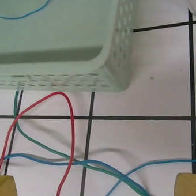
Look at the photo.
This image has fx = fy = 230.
(1) Depth of the spot at [146, 16] from the viewer?
Solution: 256 mm from the camera.
(2) Does the spot at [101, 100] lie beyond 510 mm of the camera?
Solution: no
(3) What's the range from the camera to the spot at [112, 194]?
Solution: Looks like 207 mm.
